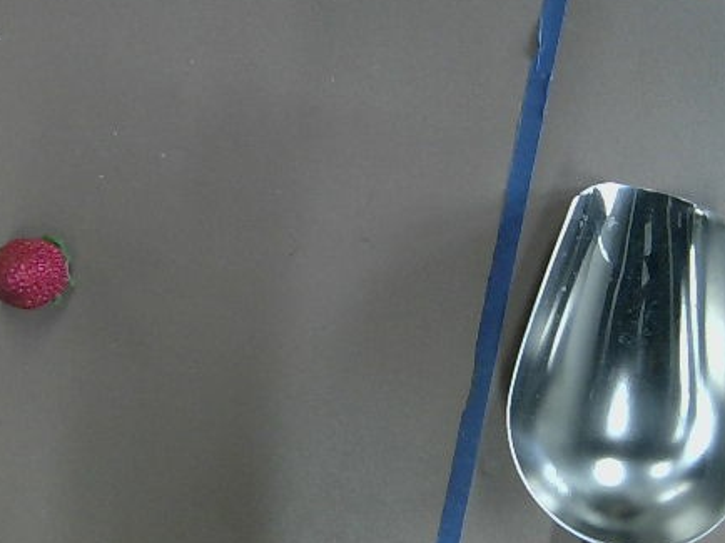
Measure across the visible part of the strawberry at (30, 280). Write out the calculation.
Actual size ~ 2.9 cm
Edges: (30, 239), (30, 308)
Size in the image = 308 - 239 = 69 px
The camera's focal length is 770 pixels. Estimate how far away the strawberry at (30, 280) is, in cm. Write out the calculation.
Distance = focal length * actual size / size in the image = 770 * 2.9 / 69 = 32.4 cm
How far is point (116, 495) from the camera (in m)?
0.350
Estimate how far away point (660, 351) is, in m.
0.321
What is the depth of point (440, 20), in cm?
33.9
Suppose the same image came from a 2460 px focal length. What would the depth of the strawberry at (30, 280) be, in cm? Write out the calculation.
Distance = focal length * actual size / size in the image = 2460 * 2.9 / 69 = 103.4 cm
